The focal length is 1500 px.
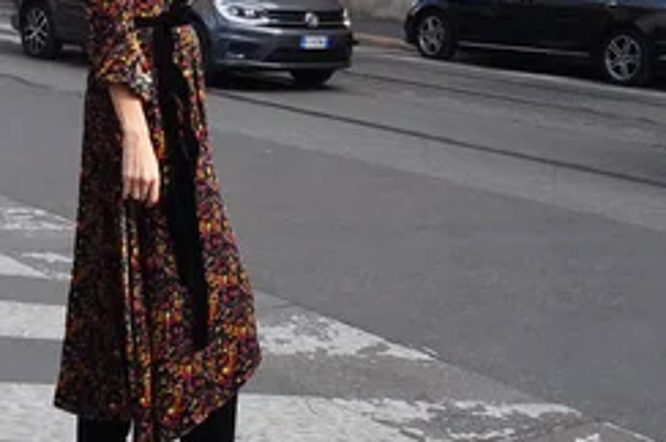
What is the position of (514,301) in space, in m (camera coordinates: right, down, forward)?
(0.79, 0.35, 6.79)

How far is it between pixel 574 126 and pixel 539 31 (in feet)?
19.0

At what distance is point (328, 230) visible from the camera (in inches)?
318

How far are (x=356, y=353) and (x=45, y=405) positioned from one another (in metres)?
1.39

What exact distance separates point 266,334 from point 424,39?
600 inches

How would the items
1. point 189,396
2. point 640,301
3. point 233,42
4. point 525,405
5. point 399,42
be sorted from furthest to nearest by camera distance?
point 399,42 > point 233,42 > point 640,301 > point 525,405 > point 189,396

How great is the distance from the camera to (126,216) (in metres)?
3.37

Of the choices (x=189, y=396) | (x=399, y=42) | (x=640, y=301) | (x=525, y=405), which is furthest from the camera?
(x=399, y=42)

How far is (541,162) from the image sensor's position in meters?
11.1

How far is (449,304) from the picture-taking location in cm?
667

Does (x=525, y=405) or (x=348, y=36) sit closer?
(x=525, y=405)

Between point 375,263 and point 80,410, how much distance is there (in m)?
3.84

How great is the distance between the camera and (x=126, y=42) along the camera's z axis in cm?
322

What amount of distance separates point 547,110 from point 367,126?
116 inches

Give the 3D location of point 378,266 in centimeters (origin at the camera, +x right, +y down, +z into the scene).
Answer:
(21, 21, 733)

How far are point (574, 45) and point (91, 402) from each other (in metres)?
15.7

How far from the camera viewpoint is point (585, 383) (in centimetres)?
568

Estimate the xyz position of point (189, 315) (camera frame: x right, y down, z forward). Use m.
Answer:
(-0.33, 0.22, 3.43)

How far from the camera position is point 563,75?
767 inches

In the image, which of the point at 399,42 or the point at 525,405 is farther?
the point at 399,42

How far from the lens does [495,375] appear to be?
225 inches

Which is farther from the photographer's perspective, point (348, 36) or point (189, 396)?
point (348, 36)

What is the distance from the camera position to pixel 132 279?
338 centimetres
